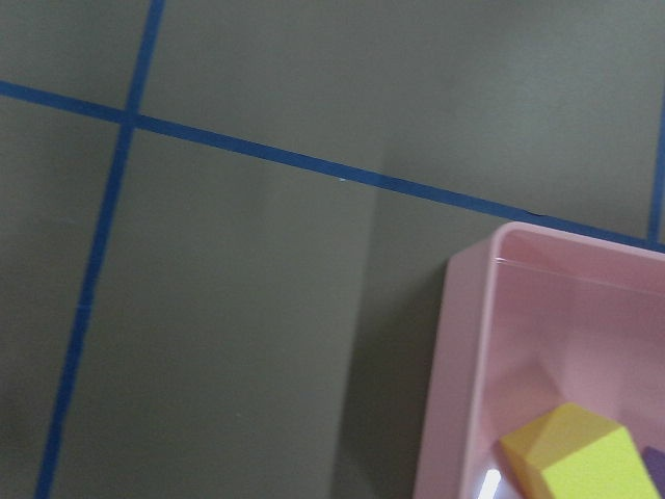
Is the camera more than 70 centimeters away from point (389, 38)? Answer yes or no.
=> No.
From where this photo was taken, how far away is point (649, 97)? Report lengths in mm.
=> It's 376 millimeters away.
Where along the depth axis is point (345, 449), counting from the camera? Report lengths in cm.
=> Estimated at 34.9 centimeters.
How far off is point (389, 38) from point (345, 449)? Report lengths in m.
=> Just about 0.308 meters.
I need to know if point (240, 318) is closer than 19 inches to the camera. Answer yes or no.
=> Yes.
